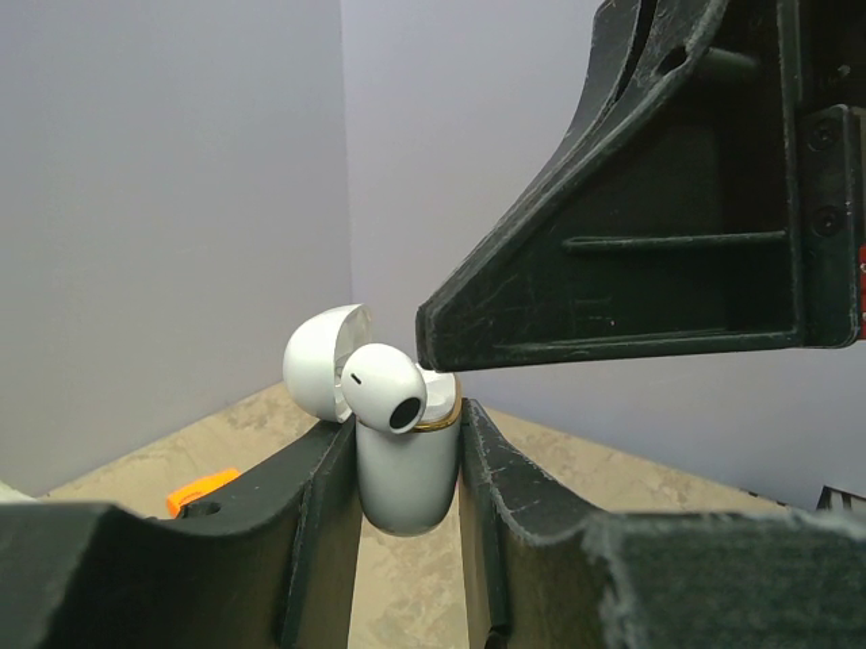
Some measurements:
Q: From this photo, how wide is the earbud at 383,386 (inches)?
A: The width across the earbud at 383,386 works out to 0.7 inches.
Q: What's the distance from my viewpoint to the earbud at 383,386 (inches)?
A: Measured from the camera, the earbud at 383,386 is 4.0 inches away.
